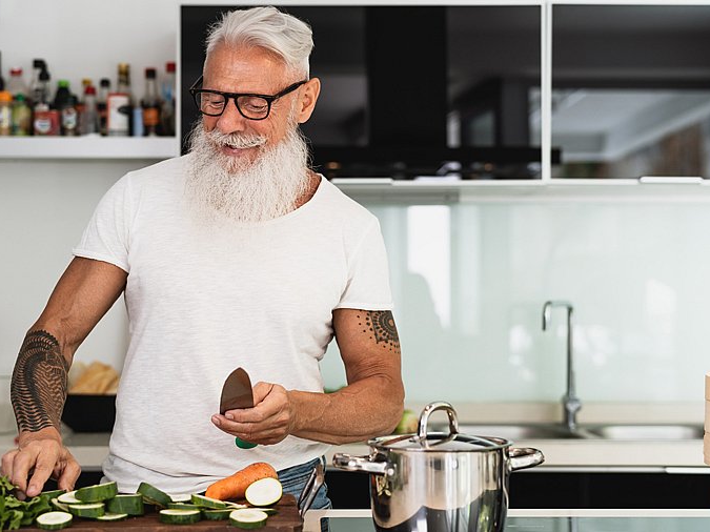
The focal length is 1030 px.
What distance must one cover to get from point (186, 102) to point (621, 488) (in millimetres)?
1655

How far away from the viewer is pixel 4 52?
335cm

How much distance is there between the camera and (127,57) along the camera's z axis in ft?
11.1

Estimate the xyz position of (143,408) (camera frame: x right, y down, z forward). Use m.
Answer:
(-0.37, 0.25, 1.81)

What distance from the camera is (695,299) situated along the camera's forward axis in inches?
136

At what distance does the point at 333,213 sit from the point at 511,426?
5.26ft

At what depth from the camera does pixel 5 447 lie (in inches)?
112

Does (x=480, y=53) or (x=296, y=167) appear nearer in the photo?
(x=296, y=167)

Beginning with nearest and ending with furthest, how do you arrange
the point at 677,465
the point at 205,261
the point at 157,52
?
the point at 205,261, the point at 677,465, the point at 157,52

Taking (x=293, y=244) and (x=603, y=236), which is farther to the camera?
(x=603, y=236)

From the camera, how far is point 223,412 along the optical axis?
143 cm

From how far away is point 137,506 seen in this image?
1355 millimetres

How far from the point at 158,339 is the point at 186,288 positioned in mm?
101

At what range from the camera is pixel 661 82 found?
3.07m

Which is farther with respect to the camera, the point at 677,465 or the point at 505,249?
the point at 505,249

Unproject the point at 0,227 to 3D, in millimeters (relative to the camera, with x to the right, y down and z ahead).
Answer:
(-1164, -126, 3392)

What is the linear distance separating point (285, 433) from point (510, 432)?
185 centimetres

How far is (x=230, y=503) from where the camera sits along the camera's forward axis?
142 centimetres

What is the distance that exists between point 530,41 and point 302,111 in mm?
1240

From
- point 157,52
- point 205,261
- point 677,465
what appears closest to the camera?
point 205,261

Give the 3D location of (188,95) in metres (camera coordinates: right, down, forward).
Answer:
(-0.49, -0.50, 3.03)

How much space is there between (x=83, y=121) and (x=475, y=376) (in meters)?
1.52

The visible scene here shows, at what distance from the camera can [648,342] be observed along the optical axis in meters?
3.47
